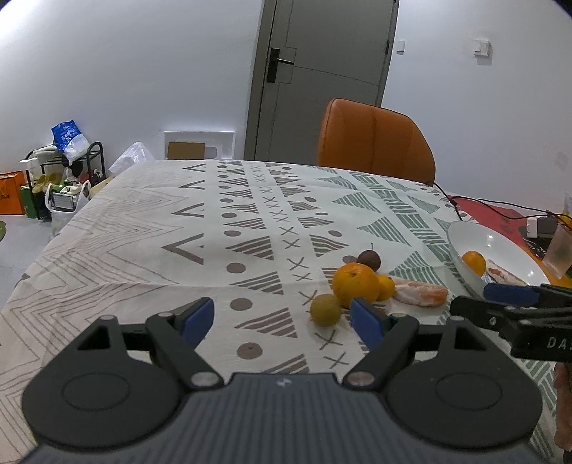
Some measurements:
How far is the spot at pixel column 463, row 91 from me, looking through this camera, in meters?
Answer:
0.892
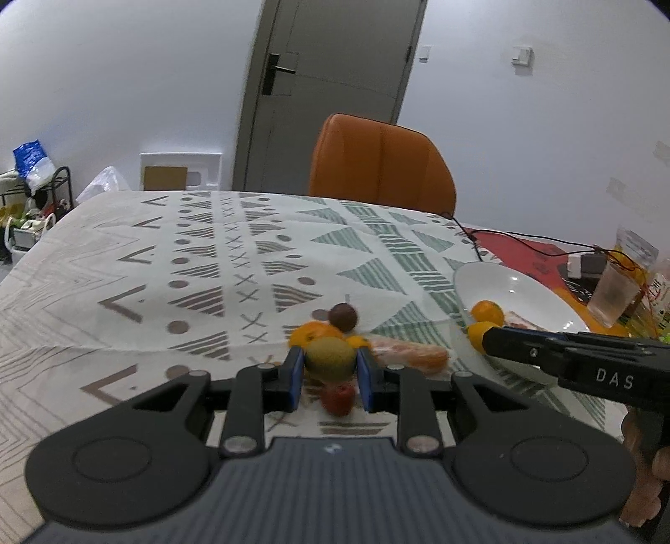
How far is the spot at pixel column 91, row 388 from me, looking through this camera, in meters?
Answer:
0.154
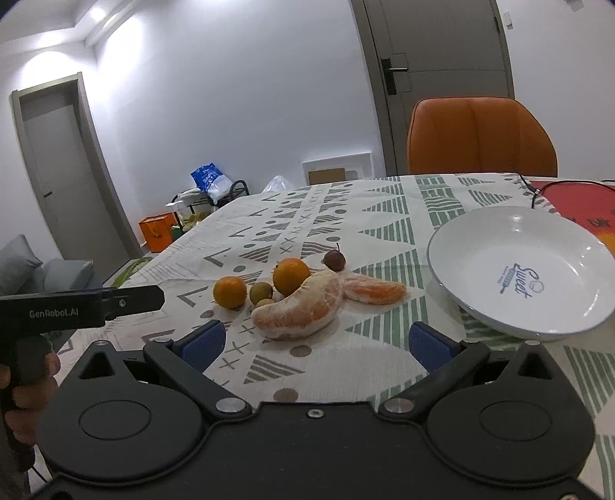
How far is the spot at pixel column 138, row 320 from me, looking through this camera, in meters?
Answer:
0.319
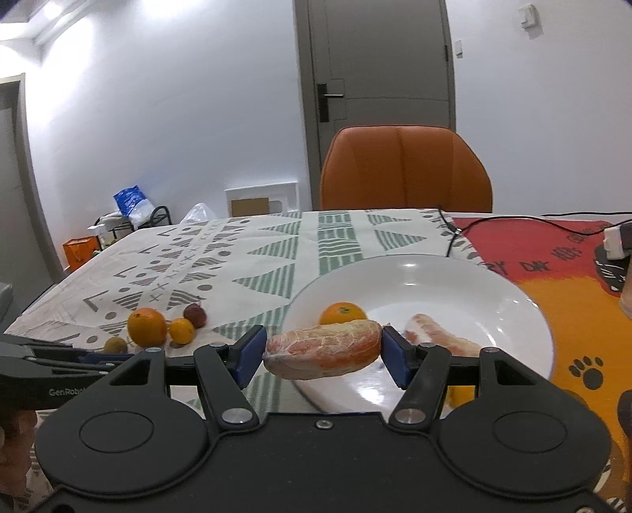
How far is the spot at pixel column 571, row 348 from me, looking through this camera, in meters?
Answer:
0.195
